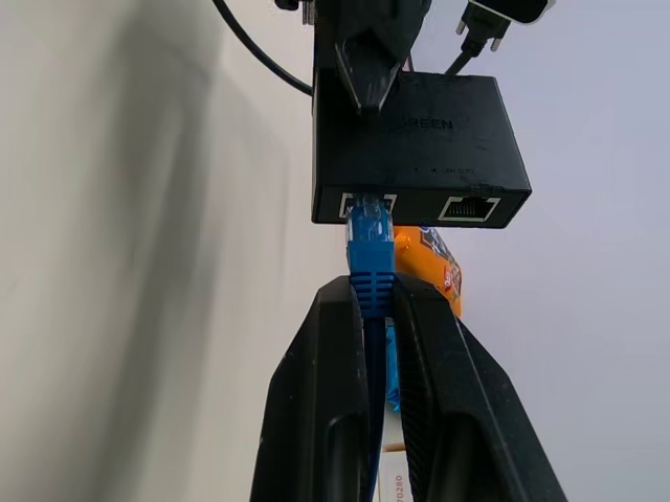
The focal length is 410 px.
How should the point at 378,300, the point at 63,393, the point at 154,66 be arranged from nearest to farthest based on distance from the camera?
the point at 378,300
the point at 63,393
the point at 154,66

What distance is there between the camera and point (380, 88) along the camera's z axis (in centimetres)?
11.1

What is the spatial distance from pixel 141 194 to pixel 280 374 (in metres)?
0.149

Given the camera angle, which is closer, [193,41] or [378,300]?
[378,300]

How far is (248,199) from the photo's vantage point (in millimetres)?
275

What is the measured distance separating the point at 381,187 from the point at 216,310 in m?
0.141

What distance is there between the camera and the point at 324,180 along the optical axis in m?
0.102

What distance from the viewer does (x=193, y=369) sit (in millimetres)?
190

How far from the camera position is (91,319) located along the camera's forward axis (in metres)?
0.147

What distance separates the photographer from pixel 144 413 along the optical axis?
15.9 cm

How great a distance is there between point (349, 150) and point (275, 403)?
0.218 ft

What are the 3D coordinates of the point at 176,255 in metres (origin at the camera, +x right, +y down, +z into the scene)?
(-0.073, 0.002, 0.197)

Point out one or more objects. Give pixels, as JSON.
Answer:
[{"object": "blue Ethernet cable", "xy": [369, 256]}]

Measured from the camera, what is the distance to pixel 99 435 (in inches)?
5.53

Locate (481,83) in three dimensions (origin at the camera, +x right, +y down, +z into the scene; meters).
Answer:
(0.047, -0.052, 0.126)

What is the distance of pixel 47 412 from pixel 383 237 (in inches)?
4.58

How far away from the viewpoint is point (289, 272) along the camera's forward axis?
0.304 meters
